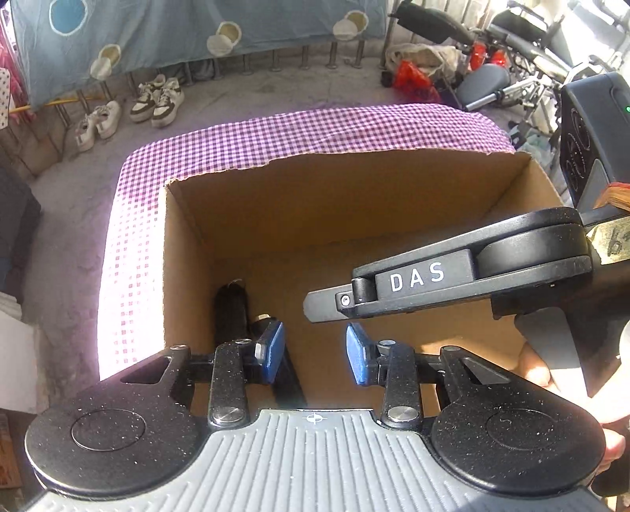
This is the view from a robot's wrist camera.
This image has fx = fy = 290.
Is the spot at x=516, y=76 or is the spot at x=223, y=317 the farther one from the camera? the spot at x=516, y=76
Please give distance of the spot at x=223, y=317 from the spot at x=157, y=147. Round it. 25 cm
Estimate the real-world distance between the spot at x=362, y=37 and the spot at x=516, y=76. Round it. 74 cm
